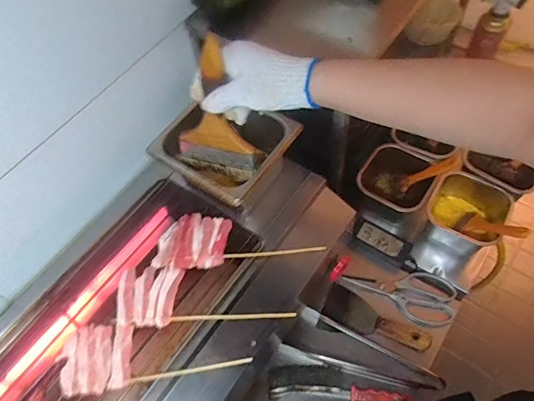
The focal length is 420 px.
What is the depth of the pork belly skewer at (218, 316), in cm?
57.5
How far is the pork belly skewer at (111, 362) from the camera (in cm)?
54.6
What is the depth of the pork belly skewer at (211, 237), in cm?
60.8
